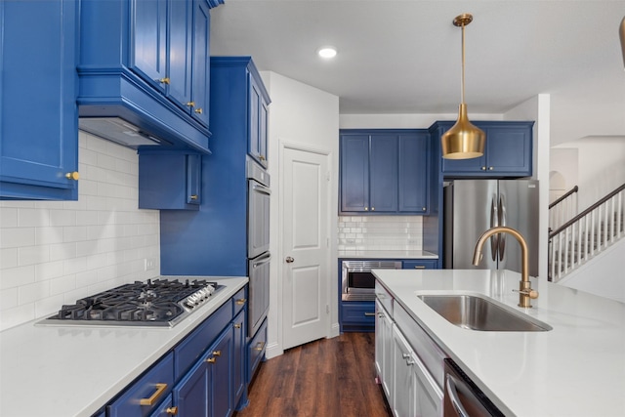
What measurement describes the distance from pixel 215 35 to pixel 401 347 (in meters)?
2.62

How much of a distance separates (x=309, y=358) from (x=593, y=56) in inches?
148

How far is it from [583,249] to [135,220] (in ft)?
22.3

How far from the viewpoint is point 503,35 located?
2672mm

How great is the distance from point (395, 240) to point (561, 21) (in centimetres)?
288

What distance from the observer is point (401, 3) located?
2.27m

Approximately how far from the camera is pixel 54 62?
1.10m

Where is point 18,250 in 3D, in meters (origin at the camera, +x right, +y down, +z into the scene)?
(-1.16, 0.17, 1.35)

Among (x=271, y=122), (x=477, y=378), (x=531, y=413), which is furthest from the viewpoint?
(x=271, y=122)

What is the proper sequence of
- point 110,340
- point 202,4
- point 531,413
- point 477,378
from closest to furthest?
point 531,413
point 477,378
point 110,340
point 202,4

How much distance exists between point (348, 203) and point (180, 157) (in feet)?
8.22

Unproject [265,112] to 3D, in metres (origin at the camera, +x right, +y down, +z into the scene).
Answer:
(-0.43, -0.86, 3.07)

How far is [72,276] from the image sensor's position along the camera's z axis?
5.37ft

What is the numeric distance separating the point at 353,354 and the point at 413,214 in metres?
1.91

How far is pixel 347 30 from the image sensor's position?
261cm

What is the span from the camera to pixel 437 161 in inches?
162

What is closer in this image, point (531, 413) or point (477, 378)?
point (531, 413)

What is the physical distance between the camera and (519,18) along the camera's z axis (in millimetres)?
2436

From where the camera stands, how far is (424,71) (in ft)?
10.9

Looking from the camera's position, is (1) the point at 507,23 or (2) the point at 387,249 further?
(2) the point at 387,249

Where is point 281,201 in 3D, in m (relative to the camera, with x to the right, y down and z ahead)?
(-0.30, -0.07, 3.31)

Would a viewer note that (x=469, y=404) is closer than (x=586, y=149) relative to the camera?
Yes

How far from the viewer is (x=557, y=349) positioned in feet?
3.56
